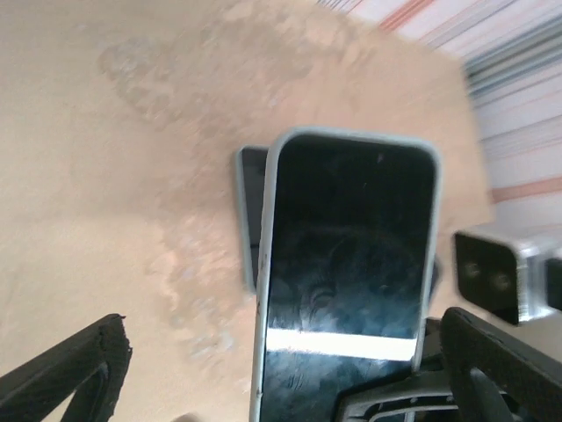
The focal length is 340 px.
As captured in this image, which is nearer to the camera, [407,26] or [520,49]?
[407,26]

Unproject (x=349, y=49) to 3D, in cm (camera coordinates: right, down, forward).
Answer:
(10.1, -22.4, 47.9)

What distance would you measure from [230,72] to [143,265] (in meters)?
0.22

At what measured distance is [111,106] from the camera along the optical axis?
28.7 cm

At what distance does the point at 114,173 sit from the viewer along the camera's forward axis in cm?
28.0

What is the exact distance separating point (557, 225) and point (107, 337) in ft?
2.52

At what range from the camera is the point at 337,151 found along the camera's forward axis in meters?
0.13

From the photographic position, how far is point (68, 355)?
7.2 centimetres

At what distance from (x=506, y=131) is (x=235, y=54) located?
59.0 cm

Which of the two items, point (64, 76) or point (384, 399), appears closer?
point (384, 399)

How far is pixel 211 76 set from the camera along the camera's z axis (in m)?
0.35

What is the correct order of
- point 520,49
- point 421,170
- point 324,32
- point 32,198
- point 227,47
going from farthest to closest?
point 520,49 → point 324,32 → point 227,47 → point 32,198 → point 421,170

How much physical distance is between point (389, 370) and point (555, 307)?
0.08 metres

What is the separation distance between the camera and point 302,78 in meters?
0.42

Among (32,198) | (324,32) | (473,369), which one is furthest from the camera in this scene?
(324,32)

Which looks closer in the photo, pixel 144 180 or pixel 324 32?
pixel 144 180

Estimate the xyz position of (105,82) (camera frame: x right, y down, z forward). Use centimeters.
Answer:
(-14.6, -10.7, 28.8)

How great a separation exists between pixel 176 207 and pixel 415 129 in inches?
16.13

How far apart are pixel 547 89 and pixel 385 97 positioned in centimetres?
35.7

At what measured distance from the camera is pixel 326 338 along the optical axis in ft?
0.46

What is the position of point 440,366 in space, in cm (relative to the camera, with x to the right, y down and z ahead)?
(7.6, 7.3, 15.7)

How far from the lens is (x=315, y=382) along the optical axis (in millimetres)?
142

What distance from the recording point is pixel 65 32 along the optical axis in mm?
276
